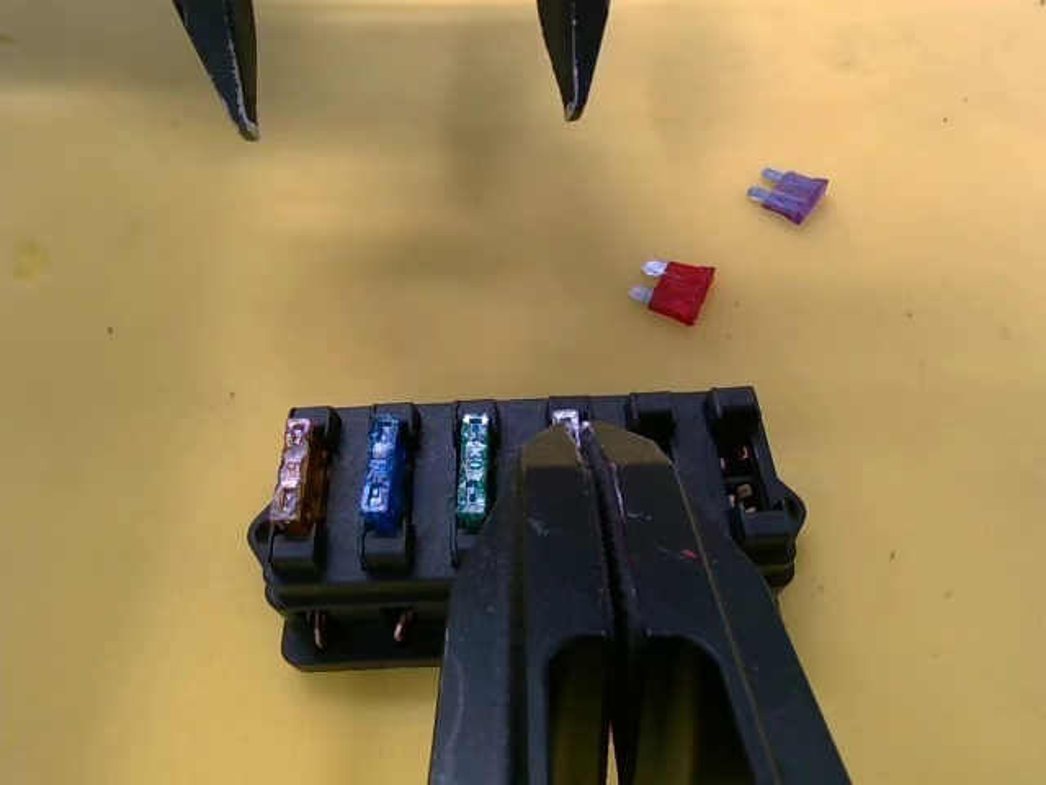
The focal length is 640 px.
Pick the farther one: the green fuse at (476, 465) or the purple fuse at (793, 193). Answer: The purple fuse
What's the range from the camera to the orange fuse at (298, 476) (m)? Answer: 0.109 m
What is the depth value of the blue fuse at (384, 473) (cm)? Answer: 10.9 cm
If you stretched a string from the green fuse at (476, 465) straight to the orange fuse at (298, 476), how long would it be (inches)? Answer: 1.2 in
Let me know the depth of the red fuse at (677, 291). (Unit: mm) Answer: 158 mm
